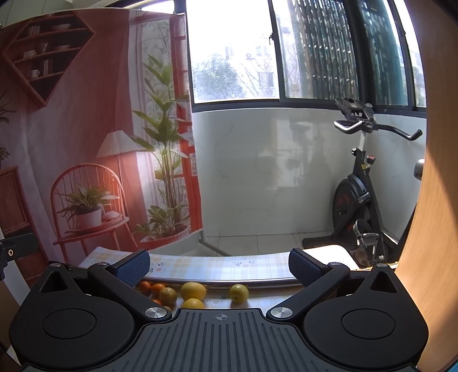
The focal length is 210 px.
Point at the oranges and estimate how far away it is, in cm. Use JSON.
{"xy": [159, 287], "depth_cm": 50.9}
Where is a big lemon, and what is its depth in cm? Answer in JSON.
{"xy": [194, 290], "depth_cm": 47.8}
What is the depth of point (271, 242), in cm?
161.3
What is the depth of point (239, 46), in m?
1.326
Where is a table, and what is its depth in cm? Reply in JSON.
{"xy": [200, 264], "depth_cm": 64.8}
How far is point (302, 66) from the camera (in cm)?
138.1
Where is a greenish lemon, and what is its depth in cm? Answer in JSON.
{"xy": [239, 292], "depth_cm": 47.0}
